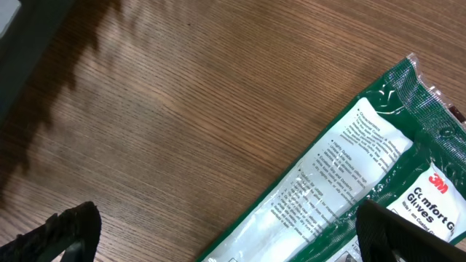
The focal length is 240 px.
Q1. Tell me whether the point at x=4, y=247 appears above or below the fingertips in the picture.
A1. below

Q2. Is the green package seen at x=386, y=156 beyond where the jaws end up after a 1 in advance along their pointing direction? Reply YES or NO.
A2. YES

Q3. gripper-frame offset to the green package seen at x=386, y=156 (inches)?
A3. right by 4.6 in, down by 0.9 in and forward by 3.2 in

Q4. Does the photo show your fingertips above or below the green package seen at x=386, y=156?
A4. below

